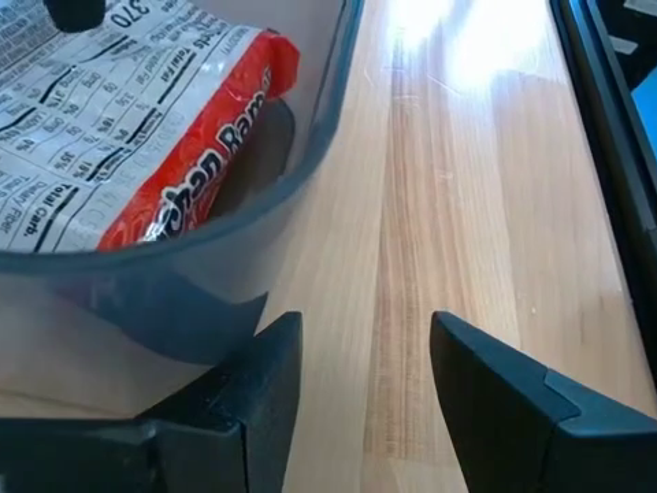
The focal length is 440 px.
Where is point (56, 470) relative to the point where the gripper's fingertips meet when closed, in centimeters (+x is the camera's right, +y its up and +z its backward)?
(-3.1, 0.2, 7.4)

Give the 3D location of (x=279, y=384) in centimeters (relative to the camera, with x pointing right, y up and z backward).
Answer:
(-0.9, -2.4, -7.8)

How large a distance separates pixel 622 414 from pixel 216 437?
0.05 meters

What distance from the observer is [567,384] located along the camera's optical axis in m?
0.07

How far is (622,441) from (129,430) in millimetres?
48

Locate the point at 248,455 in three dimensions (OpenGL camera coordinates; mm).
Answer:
(-11, -29, -60)

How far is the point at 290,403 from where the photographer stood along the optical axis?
3.44 inches

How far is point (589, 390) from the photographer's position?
2.66 inches

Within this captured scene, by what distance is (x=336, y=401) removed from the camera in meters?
0.12

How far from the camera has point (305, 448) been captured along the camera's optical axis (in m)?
0.11

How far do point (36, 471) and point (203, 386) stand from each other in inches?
1.25

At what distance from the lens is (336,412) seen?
118 millimetres

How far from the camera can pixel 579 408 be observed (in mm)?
61

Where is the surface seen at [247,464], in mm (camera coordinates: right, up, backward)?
(-11, -30, -60)

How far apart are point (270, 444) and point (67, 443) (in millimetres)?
42

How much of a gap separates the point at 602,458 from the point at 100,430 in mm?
51

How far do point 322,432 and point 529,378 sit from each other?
0.201 ft

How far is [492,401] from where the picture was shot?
2.91 inches

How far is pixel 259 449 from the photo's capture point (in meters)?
0.07
